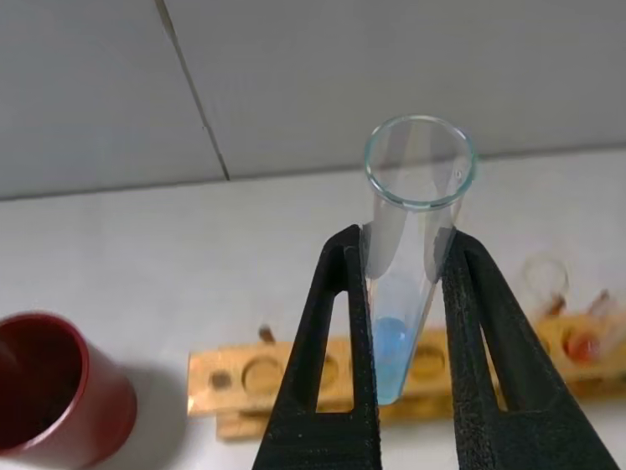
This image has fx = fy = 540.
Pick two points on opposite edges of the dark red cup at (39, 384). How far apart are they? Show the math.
Real size ≈ 8.2 cm
Opposite edges: (28, 461), (50, 315)
Size in the image = √((50 - 28)² + (461 - 315)²) = 148 px
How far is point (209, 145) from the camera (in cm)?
43.8
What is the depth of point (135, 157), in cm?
44.2
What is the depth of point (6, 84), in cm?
36.7
